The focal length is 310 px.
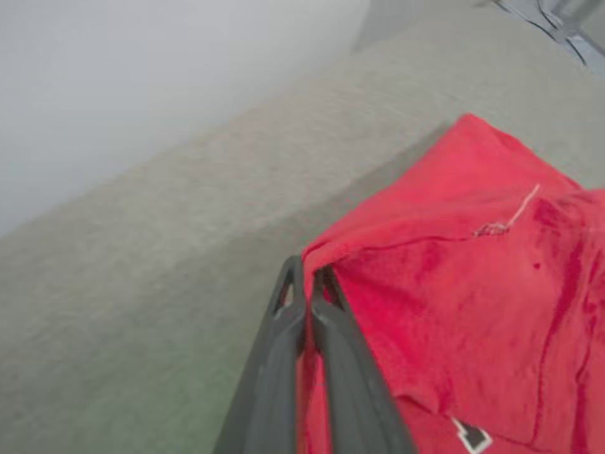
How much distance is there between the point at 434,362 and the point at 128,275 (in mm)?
170

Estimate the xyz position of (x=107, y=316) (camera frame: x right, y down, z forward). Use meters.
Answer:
(-0.098, 0.045, 0.156)

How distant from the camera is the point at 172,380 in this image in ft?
0.493

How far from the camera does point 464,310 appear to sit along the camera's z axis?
0.175 metres

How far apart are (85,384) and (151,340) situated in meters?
0.032

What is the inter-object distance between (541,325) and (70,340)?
251mm

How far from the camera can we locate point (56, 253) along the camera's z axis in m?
0.164

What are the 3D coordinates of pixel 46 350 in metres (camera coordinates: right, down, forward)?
(-0.120, 0.058, 0.144)

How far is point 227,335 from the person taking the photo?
0.540 feet

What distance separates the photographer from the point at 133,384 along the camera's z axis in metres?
0.146

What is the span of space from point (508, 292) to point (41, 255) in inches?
10.18

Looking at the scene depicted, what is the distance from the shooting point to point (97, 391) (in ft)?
0.464

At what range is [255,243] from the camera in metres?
0.190

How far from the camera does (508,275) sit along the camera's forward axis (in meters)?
0.177

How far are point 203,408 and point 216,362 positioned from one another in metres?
0.021

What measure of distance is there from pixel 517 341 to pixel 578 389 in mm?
45

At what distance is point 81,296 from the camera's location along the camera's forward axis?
15.7cm

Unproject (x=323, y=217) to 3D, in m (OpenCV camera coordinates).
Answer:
(0.013, -0.006, 0.197)
